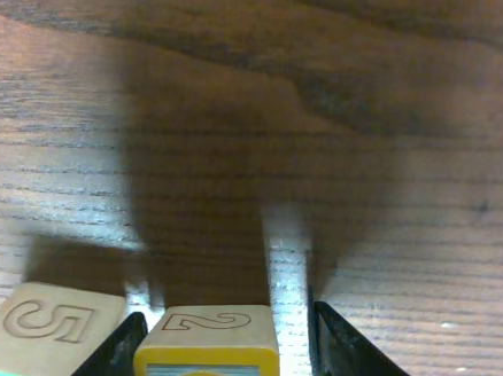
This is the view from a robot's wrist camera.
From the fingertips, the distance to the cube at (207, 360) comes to 19 mm.
